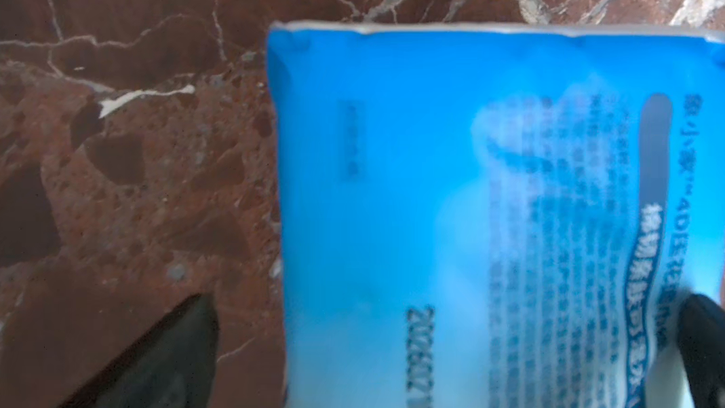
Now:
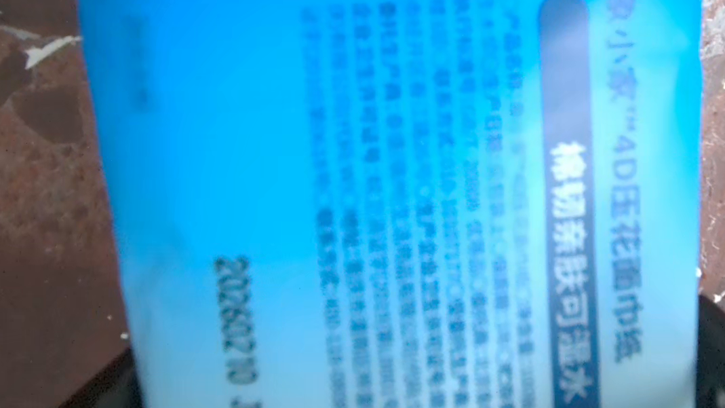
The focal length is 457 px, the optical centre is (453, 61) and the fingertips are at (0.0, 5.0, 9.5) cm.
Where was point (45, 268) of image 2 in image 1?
[101, 299]
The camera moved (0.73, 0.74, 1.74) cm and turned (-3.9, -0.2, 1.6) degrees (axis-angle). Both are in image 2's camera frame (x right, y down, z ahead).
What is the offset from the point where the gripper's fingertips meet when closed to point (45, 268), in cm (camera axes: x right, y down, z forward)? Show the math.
In image 1: (101, 299)
Lens distortion: small
Corrected for the turn = (101, 299) rotated by (3.9, 0.2, -1.6) degrees = (121, 269)
Disparity in x = 121 - 45 = 76 px
Pixels from centre = 121 - 453 = -332 px
Depth = (focal length * move right - pixels from centre * move ahead) / disparity = (457 * 0.73 - (-332) * 1.74) / 76 = (333.61 - (-577.68)) / 76 = 911.29 / 76 = 12.0 cm
Right of the camera ≈ -10.7 cm
Down from the camera ≈ 5.1 cm
From the fingertips = (right, down, depth) - fingertips = (-10.7, 5.1, 12.0) - (0.0, 5.0, 9.5) = (-10.7, 0.1, 2.5) cm
Between the fingers? no
